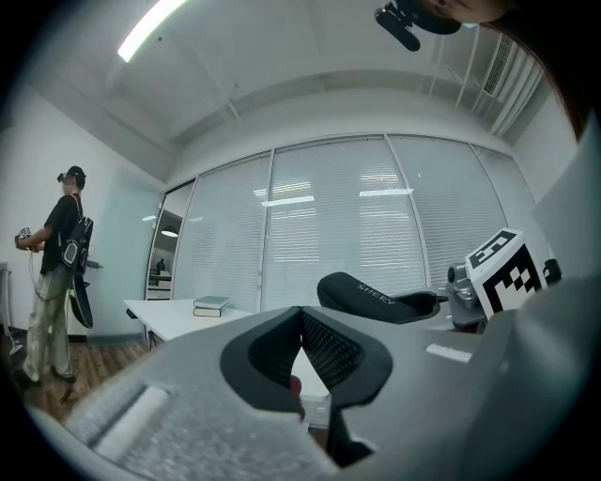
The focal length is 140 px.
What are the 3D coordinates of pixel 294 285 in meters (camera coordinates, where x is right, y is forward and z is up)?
(-0.043, 0.923, -0.313)

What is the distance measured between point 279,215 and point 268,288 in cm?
56.2

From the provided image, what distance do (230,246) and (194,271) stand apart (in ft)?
1.645

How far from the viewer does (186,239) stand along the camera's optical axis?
1331 mm

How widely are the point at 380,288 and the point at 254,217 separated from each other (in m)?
1.089

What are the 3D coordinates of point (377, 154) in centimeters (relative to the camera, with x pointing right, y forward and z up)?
(67.5, 105.9, 74.7)

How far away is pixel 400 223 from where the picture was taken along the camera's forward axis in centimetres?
86.5

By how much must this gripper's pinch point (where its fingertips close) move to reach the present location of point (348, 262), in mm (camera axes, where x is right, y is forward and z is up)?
(303, 773, -102)

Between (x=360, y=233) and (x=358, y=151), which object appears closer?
(x=360, y=233)

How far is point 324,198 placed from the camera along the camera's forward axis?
3.456 ft

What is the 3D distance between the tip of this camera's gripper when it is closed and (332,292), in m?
0.075

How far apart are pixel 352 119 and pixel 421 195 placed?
1.108 m

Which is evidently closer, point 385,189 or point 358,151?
point 385,189

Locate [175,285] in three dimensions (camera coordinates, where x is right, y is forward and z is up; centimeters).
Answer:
(-136.9, 120.3, -50.8)

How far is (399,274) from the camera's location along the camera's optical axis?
0.780 m

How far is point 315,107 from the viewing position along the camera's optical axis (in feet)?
4.719

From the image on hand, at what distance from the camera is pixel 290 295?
90.9 centimetres

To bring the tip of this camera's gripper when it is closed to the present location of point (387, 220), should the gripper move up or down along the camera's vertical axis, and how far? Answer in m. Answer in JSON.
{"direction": "up", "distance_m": 0.181}

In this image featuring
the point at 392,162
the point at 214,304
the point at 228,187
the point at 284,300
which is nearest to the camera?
the point at 214,304

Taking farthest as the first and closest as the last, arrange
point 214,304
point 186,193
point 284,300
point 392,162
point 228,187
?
point 186,193, point 228,187, point 392,162, point 284,300, point 214,304

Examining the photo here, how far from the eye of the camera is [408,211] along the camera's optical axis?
867 mm

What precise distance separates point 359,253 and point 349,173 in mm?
658

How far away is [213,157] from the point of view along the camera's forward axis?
1.616 metres

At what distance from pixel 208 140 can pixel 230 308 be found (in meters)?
2.608

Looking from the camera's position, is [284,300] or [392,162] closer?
[284,300]

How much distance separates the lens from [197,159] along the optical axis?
1746 millimetres

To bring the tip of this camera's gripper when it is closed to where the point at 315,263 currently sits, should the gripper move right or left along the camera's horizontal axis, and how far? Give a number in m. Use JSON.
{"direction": "right", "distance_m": 0.087}
